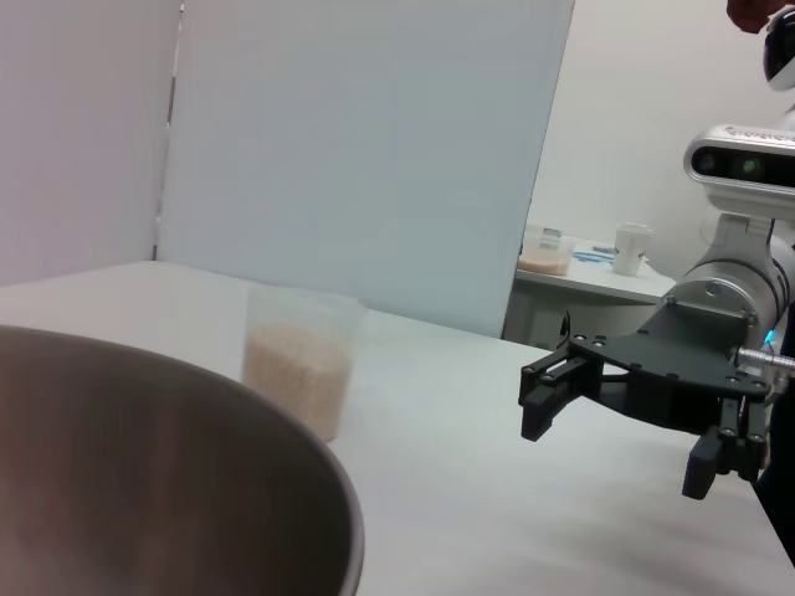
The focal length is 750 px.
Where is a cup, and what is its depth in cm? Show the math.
Pixel: (634, 236)
Edge pixels: (615, 247), (644, 252)
Size in the image = sqrt((644 - 615)^2 + (252 - 247)^2) = 29 px
Real size ≈ 6.8 cm
Depth = focal length * real size / size in the image = 750 * 6.8 / 29 = 175.9 cm
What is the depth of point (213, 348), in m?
0.577
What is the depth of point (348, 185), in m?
0.787
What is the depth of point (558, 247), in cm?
162.8
